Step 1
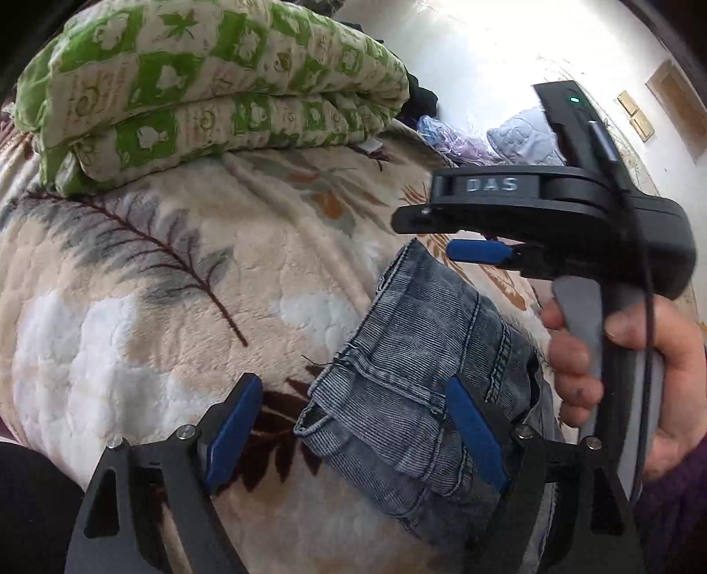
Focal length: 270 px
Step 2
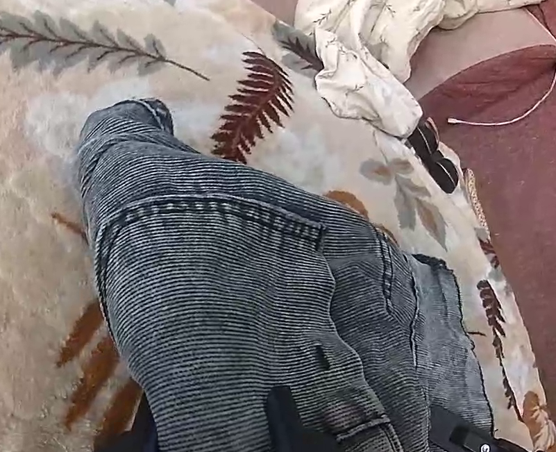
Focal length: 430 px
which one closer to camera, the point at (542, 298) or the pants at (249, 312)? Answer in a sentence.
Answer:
Of the point at (542, 298) and the pants at (249, 312), the lower depth value goes to the pants at (249, 312).
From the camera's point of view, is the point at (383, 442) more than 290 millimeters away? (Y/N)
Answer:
N
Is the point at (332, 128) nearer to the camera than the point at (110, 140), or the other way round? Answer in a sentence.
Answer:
Measured from the camera, the closer of the point at (110, 140) and the point at (332, 128) is the point at (110, 140).
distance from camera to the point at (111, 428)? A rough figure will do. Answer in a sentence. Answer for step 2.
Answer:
The picture puts the point at (111, 428) at a depth of 131 millimeters.
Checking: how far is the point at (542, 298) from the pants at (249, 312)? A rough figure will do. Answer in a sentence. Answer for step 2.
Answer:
The segment joining the point at (542, 298) and the pants at (249, 312) has a length of 678 millimeters.
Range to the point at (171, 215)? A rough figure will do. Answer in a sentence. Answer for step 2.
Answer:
The picture puts the point at (171, 215) at a depth of 134 millimeters.
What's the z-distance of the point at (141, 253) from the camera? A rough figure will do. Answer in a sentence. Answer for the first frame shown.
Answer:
The z-distance from the camera to the point at (141, 253) is 109 millimeters.
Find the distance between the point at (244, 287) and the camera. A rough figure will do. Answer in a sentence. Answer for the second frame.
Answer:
The scene depth at the point at (244, 287) is 136 millimeters.
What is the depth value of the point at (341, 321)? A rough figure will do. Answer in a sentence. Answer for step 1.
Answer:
The point at (341, 321) is at a depth of 166 millimeters.
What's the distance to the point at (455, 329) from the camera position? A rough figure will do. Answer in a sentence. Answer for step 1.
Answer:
The camera is separated from the point at (455, 329) by 167 millimeters.
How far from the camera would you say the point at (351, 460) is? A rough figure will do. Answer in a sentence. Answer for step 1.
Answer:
The point at (351, 460) lies at roughly 109 millimeters from the camera.
